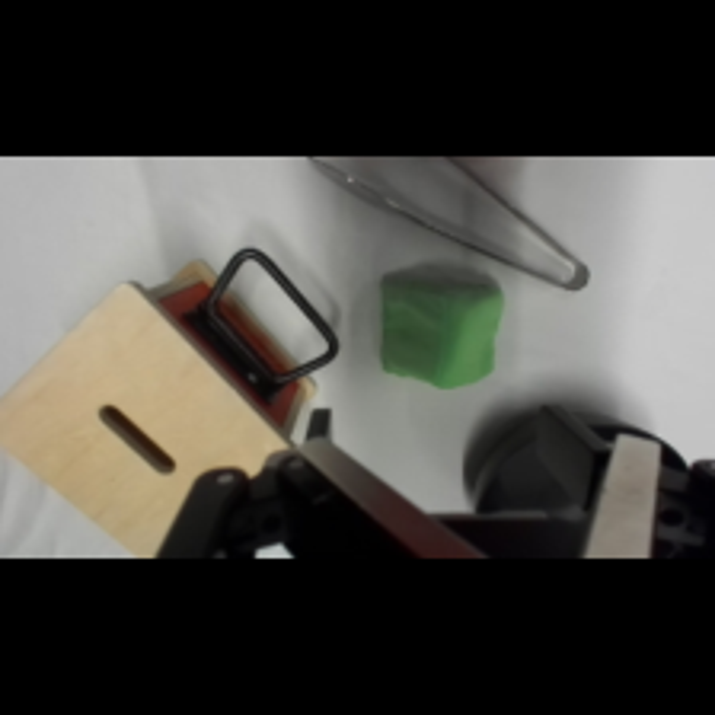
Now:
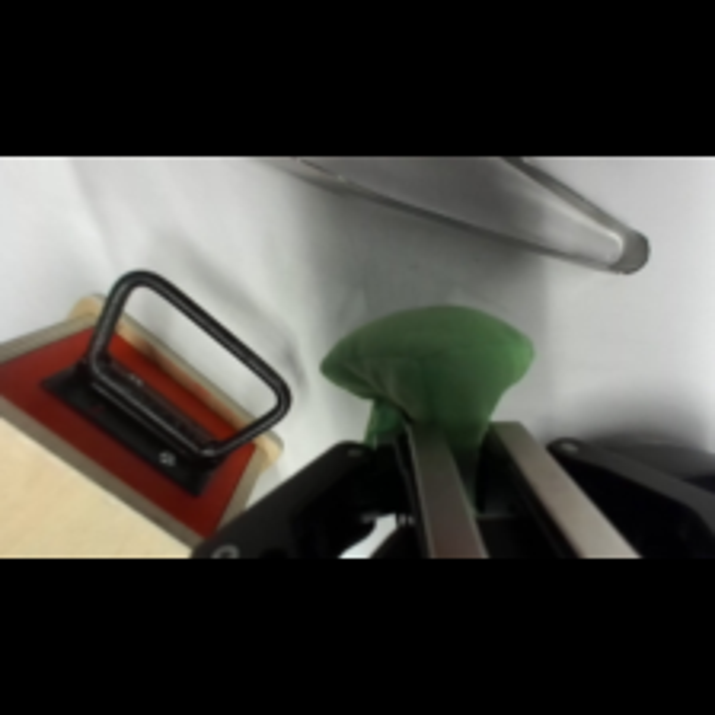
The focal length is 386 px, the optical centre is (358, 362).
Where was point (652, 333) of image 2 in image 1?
[587, 334]
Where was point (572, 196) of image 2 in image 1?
[542, 234]
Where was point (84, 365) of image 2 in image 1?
[203, 308]
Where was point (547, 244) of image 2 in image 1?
[522, 264]
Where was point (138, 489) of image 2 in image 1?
[242, 390]
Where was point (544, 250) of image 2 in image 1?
[519, 268]
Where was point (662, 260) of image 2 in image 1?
[598, 284]
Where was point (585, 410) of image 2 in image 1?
[537, 384]
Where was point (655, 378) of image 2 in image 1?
[587, 367]
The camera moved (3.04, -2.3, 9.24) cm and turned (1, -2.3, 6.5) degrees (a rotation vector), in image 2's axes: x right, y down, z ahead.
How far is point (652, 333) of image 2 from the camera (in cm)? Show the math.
In image 1: (587, 334)
Lens distortion: small
Corrected for the turn = (587, 334) rotated by (-1, 2.3, -6.5) degrees = (604, 313)
Disparity in x = 604 - 652 = -48 px
Pixels from centre = 604 - 358 = 246 px
Depth = (focal length * move right - pixels from centre * move ahead) / disparity = (386 * 3.04 - 246 * 9.24) / (-48) = (1173.44 - 2273.04) / (-48) = -1099.6 / (-48) = 22.9 cm
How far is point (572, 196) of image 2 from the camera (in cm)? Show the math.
In image 1: (542, 234)
Lens distortion: small
Corrected for the turn = (542, 234) rotated by (-1, 2.3, -6.5) degrees = (545, 218)
Disparity in x = 545 - 572 = -27 px
Pixels from centre = 545 - 358 = 187 px
Depth = (focal length * move right - pixels from centre * move ahead) / disparity = (386 * 3.04 - 187 * 9.24) / (-27) = (1173.44 - 1727.88) / (-27) = -554.44 / (-27) = 20.5 cm
